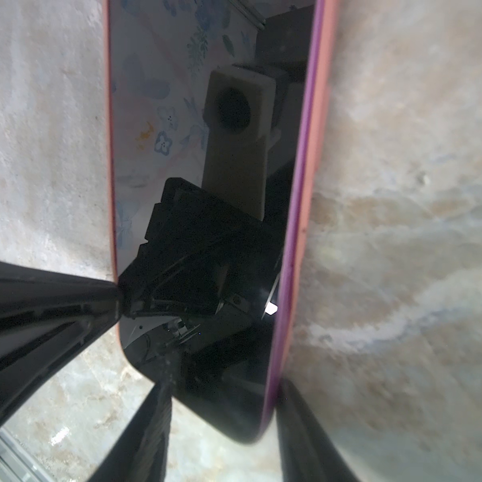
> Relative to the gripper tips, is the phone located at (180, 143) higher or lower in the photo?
higher
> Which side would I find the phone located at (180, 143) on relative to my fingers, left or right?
left
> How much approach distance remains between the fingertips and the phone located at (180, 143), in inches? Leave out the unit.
1.3
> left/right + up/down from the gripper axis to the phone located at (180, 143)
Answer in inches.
0.5 to the left, 2.9 up
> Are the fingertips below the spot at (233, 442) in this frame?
no
